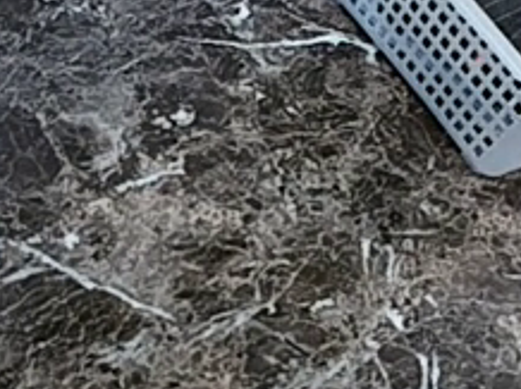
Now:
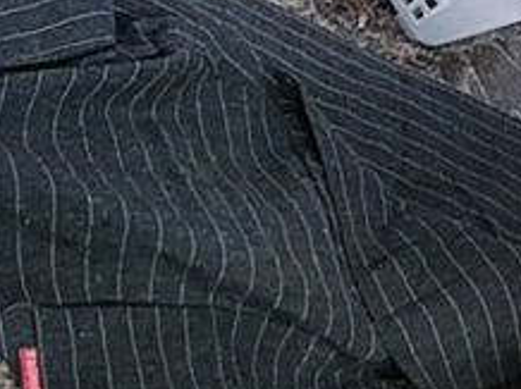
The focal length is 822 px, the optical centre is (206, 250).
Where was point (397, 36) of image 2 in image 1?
[464, 172]
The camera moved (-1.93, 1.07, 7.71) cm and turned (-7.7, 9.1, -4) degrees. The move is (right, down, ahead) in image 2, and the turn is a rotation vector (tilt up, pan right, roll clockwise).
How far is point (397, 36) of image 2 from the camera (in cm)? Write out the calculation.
Match in image 1: (464, 172)
Lens distortion: too large to triangulate
Depth ≈ 46.2 cm
